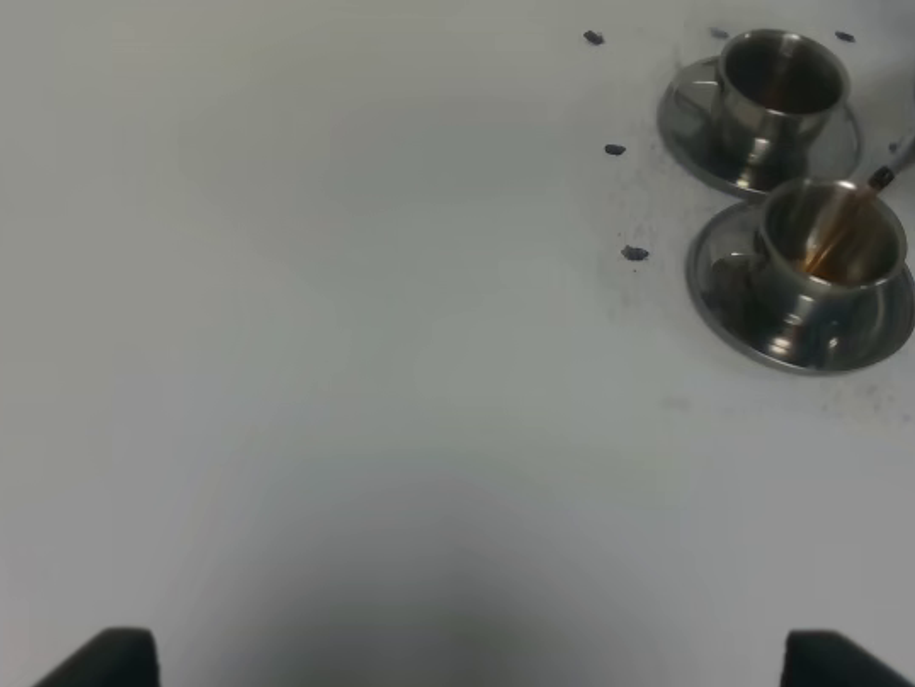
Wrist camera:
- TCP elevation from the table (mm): 210
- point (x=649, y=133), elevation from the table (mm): 0
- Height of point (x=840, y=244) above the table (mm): 28
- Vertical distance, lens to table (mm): 330
